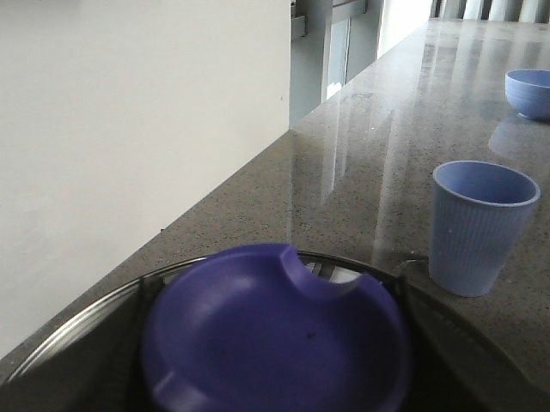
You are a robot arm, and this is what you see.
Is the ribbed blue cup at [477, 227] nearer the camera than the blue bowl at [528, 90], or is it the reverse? ribbed blue cup
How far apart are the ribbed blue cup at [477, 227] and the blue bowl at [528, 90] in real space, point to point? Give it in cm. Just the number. 55.2
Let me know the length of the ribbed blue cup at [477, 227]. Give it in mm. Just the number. 120
